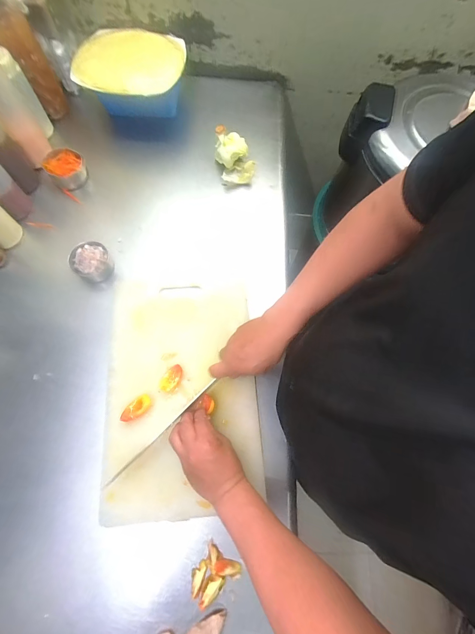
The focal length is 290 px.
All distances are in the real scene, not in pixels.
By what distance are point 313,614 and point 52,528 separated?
0.396 m

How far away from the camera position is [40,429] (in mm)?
480

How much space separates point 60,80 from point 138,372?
0.687 metres

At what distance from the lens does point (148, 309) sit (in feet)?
1.768

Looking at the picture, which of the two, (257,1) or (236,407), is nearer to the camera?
(236,407)

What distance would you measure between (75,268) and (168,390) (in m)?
0.293

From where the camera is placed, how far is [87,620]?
0.404m

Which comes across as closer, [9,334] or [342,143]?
[9,334]

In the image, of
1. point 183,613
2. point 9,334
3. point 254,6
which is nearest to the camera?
point 183,613

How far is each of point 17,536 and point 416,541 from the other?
0.531 metres

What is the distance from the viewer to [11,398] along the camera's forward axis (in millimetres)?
486

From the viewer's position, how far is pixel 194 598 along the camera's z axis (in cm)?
40.5

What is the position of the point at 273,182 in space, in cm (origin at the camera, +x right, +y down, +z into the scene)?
(8.3, -30.9, 67.6)

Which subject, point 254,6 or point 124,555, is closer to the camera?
point 124,555

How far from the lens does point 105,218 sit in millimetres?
604

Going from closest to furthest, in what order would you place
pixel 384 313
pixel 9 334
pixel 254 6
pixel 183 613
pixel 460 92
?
pixel 384 313 → pixel 183 613 → pixel 9 334 → pixel 254 6 → pixel 460 92

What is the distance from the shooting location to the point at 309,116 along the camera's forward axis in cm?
84.1

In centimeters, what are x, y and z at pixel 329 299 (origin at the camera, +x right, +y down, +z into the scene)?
(12.4, -2.3, 39.5)

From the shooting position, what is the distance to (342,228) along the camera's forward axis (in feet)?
1.252

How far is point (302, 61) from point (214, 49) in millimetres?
202

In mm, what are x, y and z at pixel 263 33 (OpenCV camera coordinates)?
(57, -608, 632)

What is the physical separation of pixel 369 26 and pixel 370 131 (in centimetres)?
19.5

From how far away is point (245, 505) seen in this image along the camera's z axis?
37.0cm
